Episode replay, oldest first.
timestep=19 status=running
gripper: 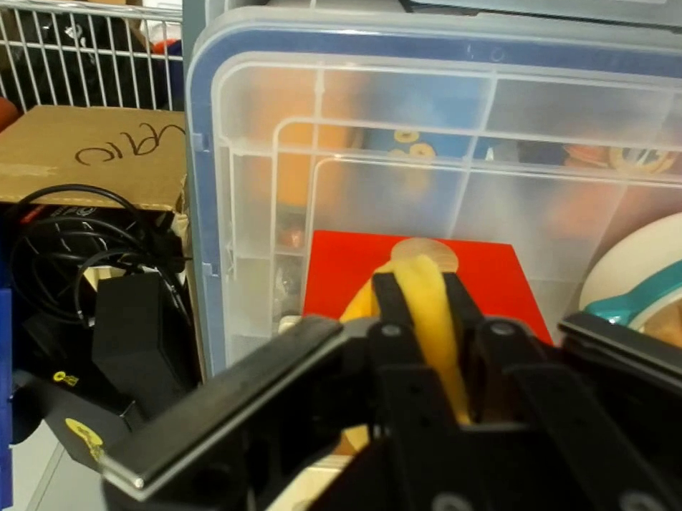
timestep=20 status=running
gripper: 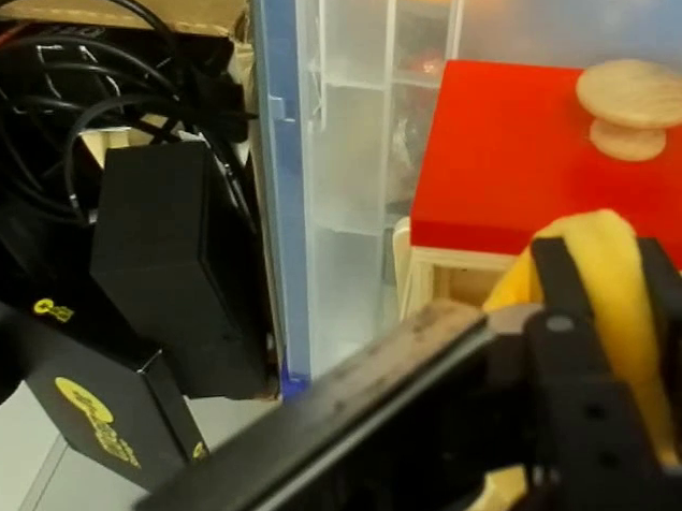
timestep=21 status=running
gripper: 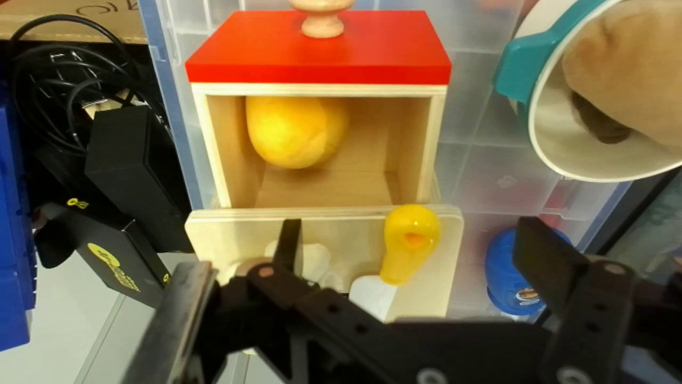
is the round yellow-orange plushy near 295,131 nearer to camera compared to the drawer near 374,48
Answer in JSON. {"estimate": false}
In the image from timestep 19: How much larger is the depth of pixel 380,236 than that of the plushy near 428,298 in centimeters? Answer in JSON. {"estimate_cm": 15.9}
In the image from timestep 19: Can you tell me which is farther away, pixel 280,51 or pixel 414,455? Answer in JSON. {"estimate": "pixel 280,51"}
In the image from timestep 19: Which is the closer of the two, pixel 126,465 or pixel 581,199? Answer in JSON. {"estimate": "pixel 126,465"}
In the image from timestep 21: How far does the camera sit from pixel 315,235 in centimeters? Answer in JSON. {"estimate_cm": 21.3}
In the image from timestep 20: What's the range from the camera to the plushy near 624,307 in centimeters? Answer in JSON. {"estimate_cm": 13.9}
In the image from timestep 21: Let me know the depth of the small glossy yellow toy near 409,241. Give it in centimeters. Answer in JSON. {"estimate_cm": 18.8}
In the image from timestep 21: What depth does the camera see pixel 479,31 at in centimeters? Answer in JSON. {"estimate_cm": 25.2}
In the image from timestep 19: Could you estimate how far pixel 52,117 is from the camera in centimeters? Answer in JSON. {"estimate_cm": 61.0}
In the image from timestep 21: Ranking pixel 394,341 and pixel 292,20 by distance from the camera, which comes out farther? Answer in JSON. {"estimate": "pixel 292,20"}
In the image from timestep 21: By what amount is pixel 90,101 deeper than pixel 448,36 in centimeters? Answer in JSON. {"estimate_cm": 17.7}
